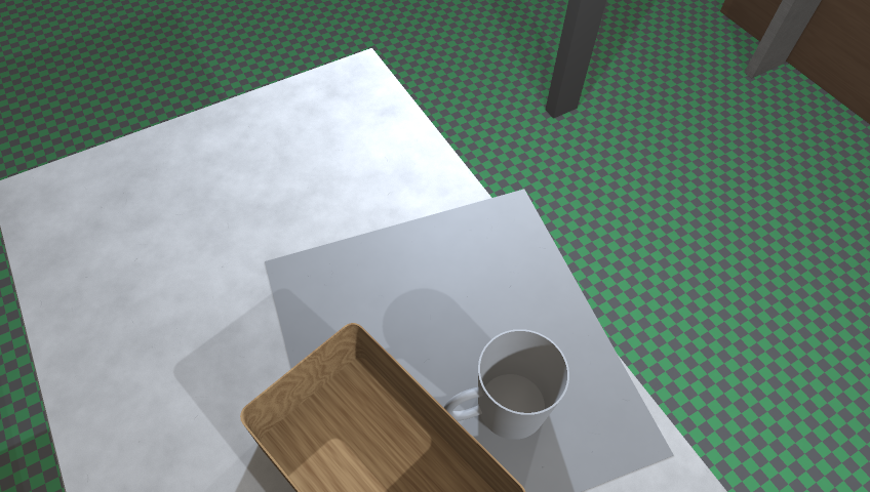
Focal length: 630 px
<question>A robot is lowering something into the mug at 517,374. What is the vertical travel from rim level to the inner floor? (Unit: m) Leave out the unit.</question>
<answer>0.10</answer>
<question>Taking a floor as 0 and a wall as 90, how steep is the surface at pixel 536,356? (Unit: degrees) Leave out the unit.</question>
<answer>86</answer>
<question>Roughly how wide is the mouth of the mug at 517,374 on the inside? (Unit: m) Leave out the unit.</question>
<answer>0.09</answer>
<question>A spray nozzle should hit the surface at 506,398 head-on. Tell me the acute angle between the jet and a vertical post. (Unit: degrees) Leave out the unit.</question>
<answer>0</answer>
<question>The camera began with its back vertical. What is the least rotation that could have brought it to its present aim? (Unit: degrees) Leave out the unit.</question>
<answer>56</answer>
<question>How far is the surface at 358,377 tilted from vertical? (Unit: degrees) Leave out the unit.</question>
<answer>90</answer>
